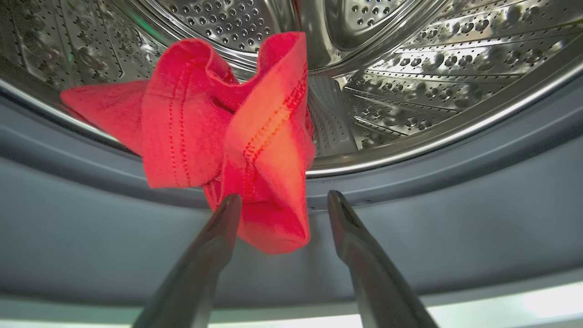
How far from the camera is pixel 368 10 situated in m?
0.305

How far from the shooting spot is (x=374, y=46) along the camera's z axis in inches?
12.68
